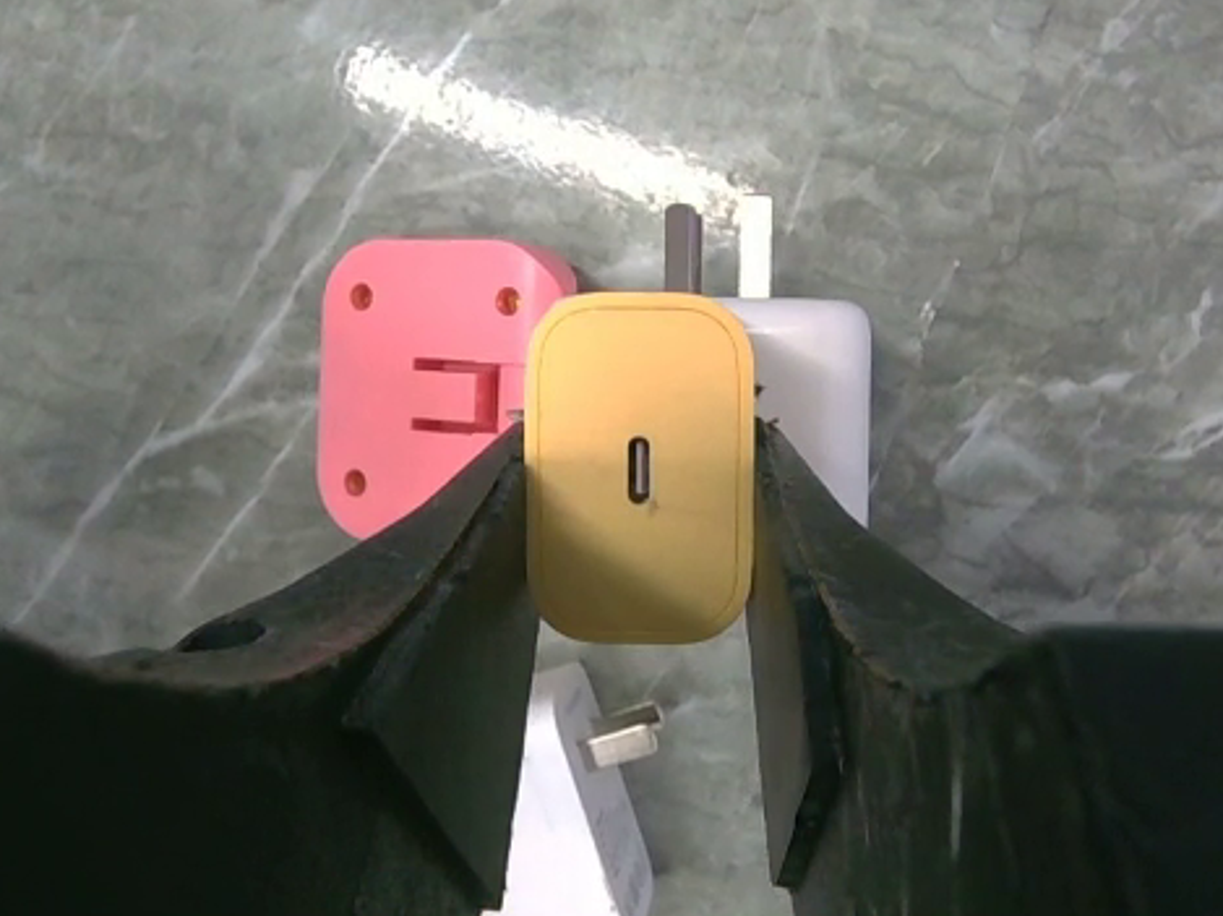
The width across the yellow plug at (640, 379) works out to 2.7 cm.
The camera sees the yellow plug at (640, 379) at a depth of 12.3 cm.
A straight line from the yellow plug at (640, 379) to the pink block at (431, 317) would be 9.9 cm long.
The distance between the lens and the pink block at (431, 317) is 21.0 cm.
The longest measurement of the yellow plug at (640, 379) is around 4.2 cm.
